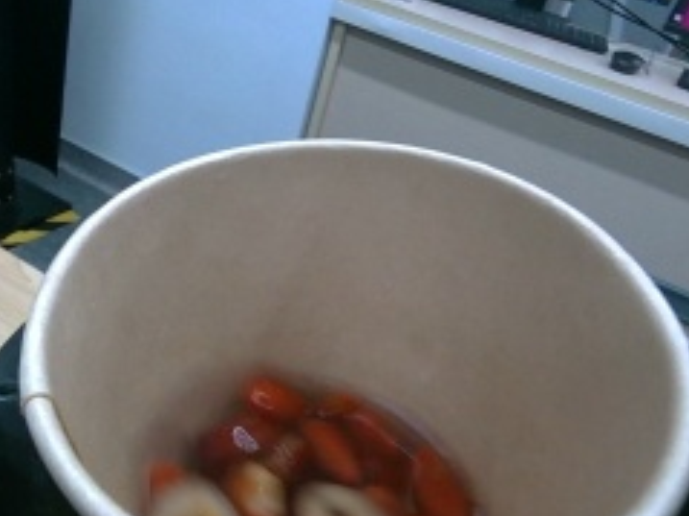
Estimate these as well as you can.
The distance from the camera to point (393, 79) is 139 cm.
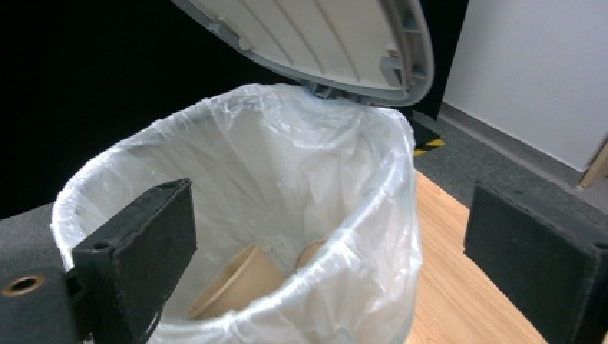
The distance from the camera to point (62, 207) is 18 cm.
